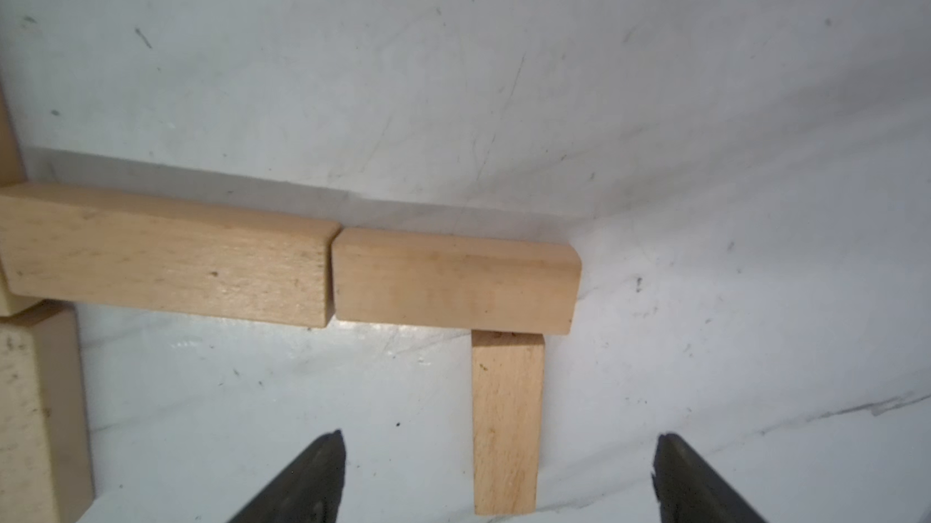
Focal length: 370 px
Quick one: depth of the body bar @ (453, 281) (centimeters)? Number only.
11.5
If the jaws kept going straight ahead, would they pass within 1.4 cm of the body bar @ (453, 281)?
No.
